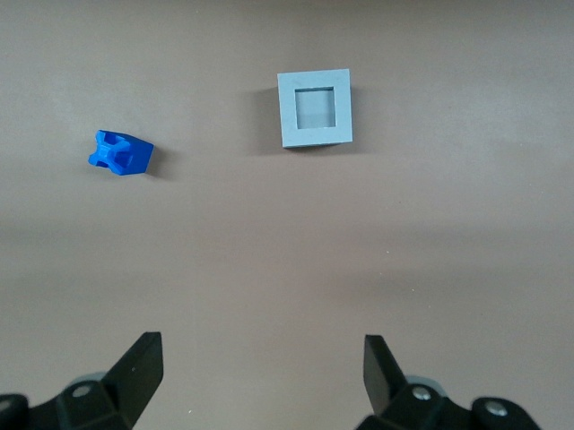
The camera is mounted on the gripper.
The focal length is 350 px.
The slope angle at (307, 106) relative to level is 3°.
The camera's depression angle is 81°.
